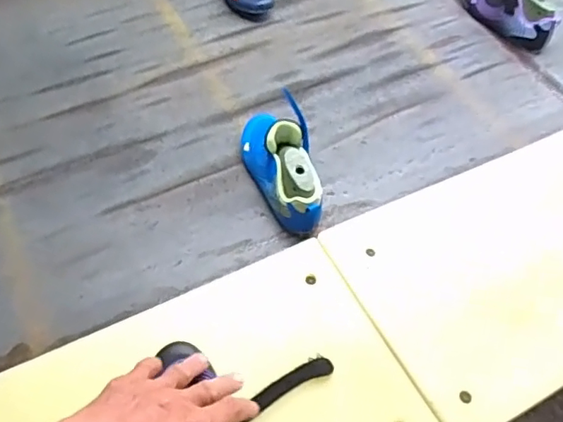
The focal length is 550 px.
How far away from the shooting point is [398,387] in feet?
1.790

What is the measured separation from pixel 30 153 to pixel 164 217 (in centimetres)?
22.5

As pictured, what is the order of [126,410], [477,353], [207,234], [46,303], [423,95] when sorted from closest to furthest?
[126,410], [477,353], [46,303], [207,234], [423,95]

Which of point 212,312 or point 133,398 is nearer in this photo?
point 133,398

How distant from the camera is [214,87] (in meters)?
0.880

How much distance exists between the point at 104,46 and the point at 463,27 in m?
0.651

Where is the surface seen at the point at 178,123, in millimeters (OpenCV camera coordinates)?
(-155, -131, 825)

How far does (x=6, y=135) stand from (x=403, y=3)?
0.742 metres

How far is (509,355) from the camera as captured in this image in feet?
1.889

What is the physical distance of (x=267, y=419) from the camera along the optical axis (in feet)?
1.725

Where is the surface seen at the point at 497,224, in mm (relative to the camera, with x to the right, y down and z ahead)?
(260, 17, 663)

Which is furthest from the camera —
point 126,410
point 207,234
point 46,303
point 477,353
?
point 207,234

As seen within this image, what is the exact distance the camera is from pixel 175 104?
852 mm

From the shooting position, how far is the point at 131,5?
0.996 metres

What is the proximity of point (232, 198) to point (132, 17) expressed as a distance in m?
0.448

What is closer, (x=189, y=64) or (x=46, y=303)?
(x=46, y=303)

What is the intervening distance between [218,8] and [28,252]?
0.590 m

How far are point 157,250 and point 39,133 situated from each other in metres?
0.281

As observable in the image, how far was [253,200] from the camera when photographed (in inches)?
29.40

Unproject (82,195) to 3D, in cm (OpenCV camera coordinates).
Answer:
(-26.6, -2.0, 73.5)

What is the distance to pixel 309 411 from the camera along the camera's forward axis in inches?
20.86

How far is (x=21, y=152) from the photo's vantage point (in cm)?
77.6

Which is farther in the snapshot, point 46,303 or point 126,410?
point 46,303
